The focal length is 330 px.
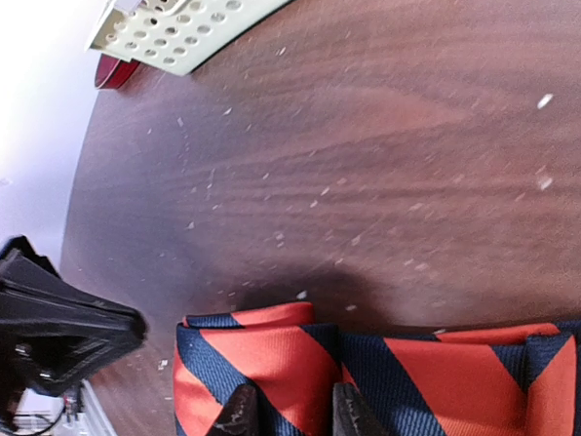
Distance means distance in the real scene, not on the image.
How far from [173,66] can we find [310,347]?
0.713 ft

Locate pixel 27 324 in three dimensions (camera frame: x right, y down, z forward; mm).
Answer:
(-114, 46, 108)

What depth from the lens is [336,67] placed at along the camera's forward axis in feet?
0.439

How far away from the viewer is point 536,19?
0.251ft

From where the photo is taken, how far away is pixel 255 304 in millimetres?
141

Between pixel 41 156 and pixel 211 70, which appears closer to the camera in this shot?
pixel 211 70

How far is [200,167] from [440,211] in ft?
0.470

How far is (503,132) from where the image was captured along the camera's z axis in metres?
0.084

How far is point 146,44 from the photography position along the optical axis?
188 mm

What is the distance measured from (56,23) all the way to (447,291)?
76.5 centimetres

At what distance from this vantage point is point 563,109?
0.232ft

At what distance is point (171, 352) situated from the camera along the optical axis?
18.4 centimetres

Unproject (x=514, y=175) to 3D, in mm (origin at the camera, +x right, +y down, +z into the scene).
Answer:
(65, -13, 80)

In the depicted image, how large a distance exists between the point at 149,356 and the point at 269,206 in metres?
0.146

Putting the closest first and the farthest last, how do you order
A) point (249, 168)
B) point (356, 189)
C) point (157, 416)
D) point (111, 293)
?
point (356, 189) < point (249, 168) < point (157, 416) < point (111, 293)

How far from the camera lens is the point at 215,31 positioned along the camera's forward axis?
18.5 cm

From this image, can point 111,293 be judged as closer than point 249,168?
No

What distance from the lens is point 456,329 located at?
84 millimetres

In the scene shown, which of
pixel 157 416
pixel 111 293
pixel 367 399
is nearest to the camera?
pixel 367 399

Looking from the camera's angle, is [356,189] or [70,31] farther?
[70,31]

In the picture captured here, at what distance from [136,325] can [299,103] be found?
0.403 feet

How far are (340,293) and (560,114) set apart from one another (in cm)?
9.4

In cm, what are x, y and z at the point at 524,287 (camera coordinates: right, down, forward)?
(6.4, 1.9, 7.3)
